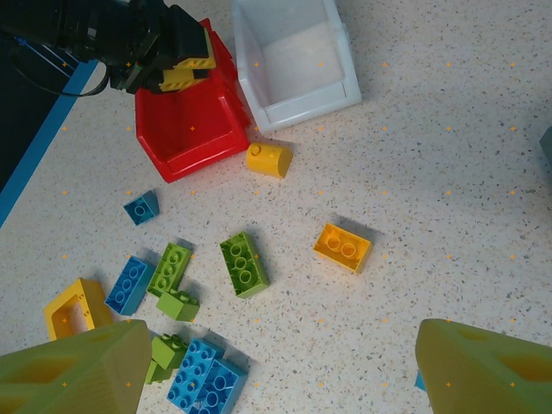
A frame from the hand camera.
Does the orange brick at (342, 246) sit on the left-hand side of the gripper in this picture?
no

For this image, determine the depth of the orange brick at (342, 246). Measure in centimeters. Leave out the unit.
32.3

